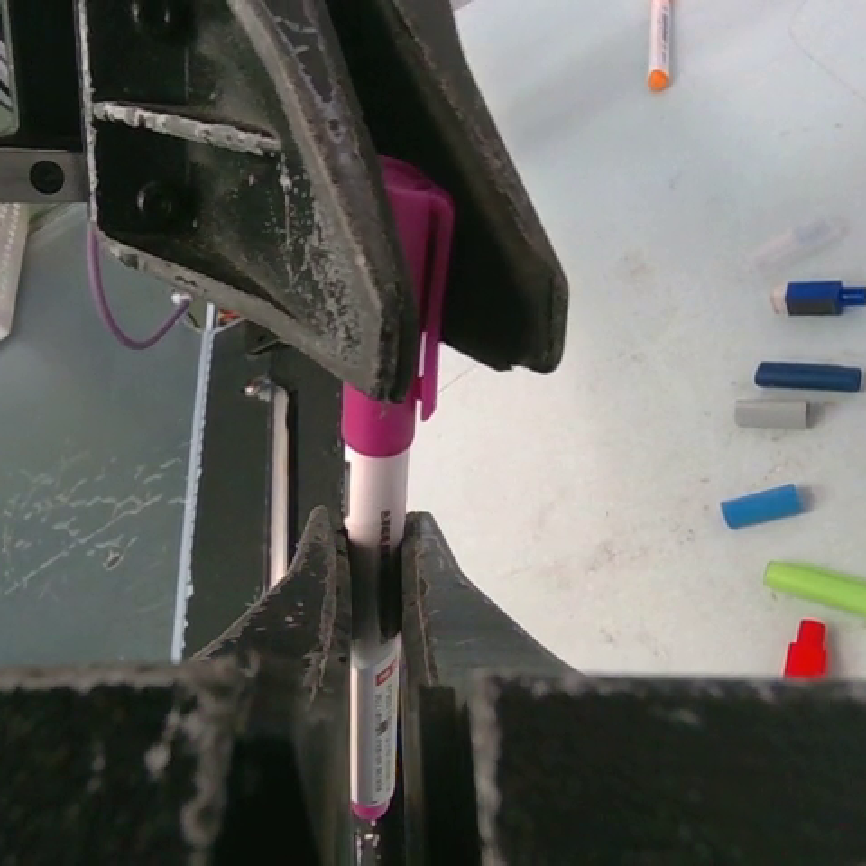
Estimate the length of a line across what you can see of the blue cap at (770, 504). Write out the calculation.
Real size ≈ 3.7 cm
Edges: (722, 517), (807, 495)
Apparent size = √((807 - 722)² + (517 - 495)²) = 88 px
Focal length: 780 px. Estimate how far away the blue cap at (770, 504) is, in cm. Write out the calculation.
Distance from the camera = focal length × real size / apparent size = 780 × 3.7 / 88 = 32.8 cm
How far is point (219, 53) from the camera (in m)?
0.113
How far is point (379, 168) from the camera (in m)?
0.090
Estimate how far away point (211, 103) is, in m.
0.120
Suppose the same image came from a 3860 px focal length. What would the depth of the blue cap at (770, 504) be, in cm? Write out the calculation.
Distance from the camera = focal length × real size / apparent size = 3860 × 3.7 / 88 = 162.3 cm
